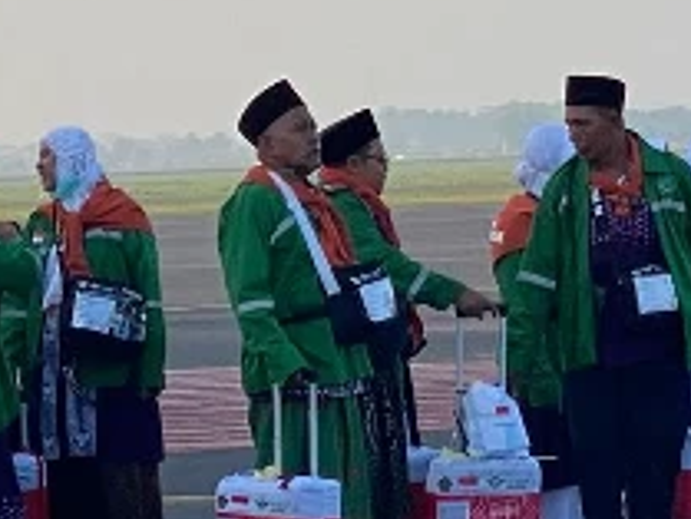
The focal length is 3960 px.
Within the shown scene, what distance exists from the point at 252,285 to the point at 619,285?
4.89 feet

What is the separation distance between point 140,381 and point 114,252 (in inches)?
20.6

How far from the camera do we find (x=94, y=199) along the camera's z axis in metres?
15.8

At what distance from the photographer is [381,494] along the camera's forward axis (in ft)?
49.9

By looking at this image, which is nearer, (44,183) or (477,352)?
(44,183)

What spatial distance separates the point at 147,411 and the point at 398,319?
1.41 m

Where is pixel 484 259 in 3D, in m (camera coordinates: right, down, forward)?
(2.07, 0.00, 59.04)

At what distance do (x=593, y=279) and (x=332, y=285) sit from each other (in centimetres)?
107

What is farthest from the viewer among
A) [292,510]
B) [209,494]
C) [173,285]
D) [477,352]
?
[173,285]

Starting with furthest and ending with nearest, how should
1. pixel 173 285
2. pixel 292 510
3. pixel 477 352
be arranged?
pixel 173 285, pixel 477 352, pixel 292 510

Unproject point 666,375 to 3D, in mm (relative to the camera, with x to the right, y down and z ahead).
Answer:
(1235, 446, 15224)

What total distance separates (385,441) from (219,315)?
90.3 ft

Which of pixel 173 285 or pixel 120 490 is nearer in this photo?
pixel 120 490

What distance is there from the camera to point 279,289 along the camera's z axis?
14.8 metres

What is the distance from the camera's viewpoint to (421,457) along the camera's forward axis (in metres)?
15.4

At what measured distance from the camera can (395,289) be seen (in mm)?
15175

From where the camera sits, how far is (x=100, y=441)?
15853 millimetres

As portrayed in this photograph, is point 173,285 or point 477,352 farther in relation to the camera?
point 173,285

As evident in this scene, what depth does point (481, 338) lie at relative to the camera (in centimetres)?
3613

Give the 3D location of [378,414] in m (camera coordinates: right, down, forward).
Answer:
(0.13, 0.59, 15.13)

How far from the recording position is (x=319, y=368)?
14.8 metres

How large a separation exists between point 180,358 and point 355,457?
2000cm

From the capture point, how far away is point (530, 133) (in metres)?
16.5
